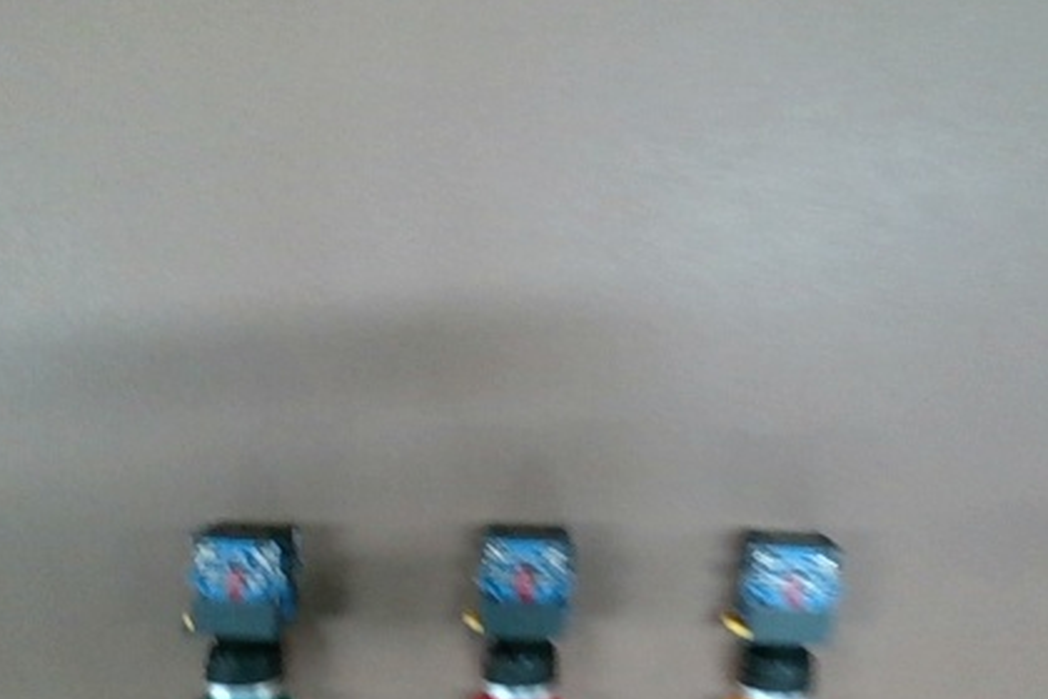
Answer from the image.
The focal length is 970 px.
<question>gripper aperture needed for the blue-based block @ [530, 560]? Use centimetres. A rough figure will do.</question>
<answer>4</answer>
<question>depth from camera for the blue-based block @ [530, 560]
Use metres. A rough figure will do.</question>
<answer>0.36</answer>
